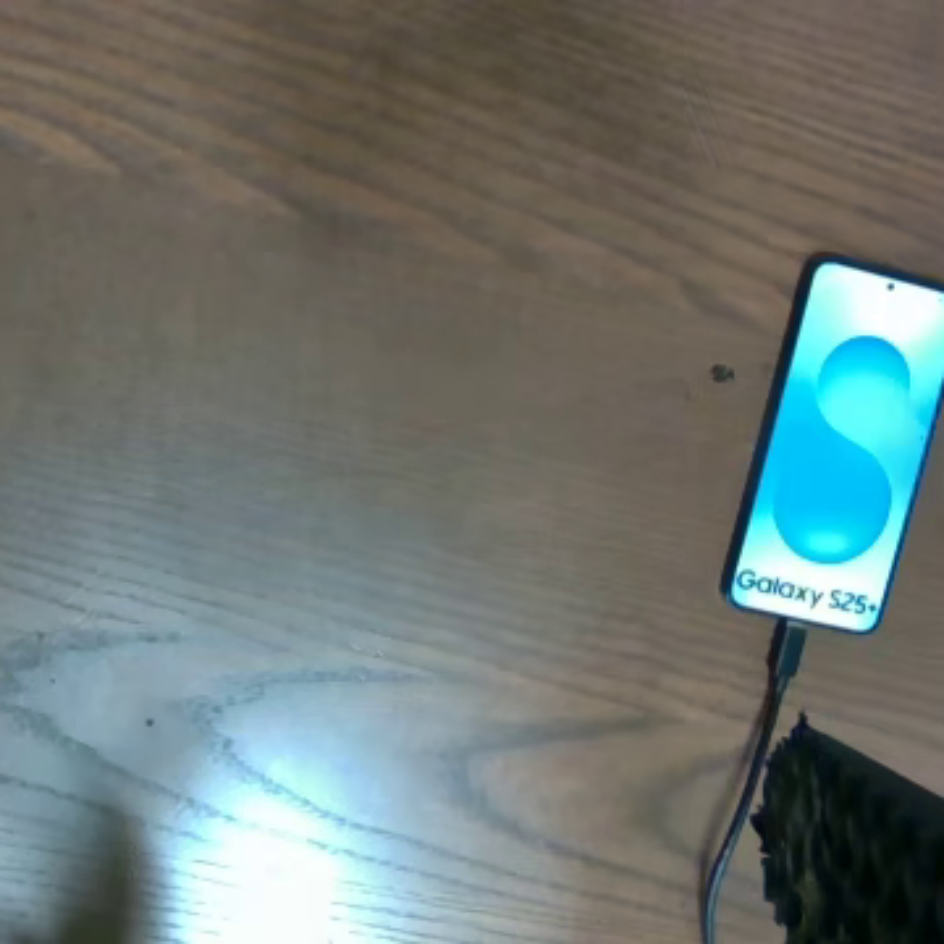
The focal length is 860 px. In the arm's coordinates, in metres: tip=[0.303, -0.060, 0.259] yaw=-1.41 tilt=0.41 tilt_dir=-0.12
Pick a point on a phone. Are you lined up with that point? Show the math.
Phone: at (869, 344)
Spot straight below the gripper: (277, 512)
Error right in the picture ≈ 0.258 m
Error up in the picture ≈ 0.076 m
Picture right, in the arm's axes = (cos(yaw), sin(yaw)) = (cos(-1.41), sin(-1.41)) = (0.160, -0.987)
Picture up, in the arm's axes = (-sin(yaw), cos(yaw)) = (0.987, 0.160)
Move = error right × picture right + error up × picture up = 0.258 × (0.160, -0.987) + 0.076 × (0.987, 0.160) = (0.116, -0.242) m
Target = tip + move = (0.303, -0.060) + (0.116, -0.242) = (0.419, -0.302) m
Length of the move = √(0.116² + (-0.242)²) = 0.268 m
Lined up (within 0.02 m)? 0.268 ≥ 0.02, so no
